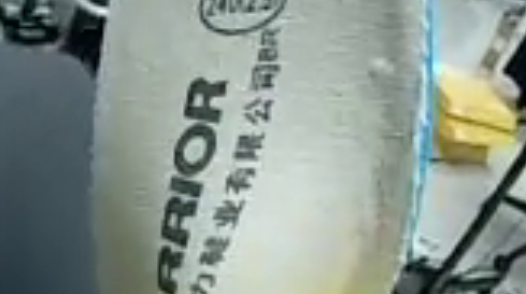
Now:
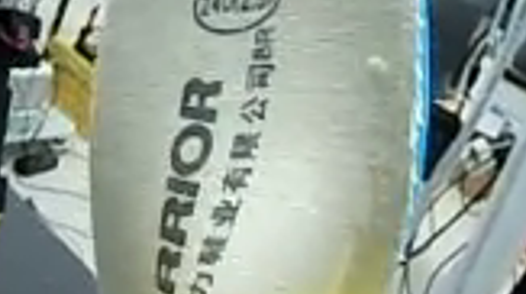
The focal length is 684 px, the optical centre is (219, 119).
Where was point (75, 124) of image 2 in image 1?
hidden
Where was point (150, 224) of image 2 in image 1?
moved
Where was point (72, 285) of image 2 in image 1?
out of view
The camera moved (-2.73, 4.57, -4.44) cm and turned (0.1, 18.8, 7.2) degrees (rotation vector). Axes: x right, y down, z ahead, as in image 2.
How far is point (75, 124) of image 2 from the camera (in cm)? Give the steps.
Same point in image 1: hidden, so can't triangulate
Depth by eye ~ 240.9 cm
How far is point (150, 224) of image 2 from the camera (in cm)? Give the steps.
Same point in image 1: it moved, so can't triangulate
Depth by eye ~ 11.6 cm
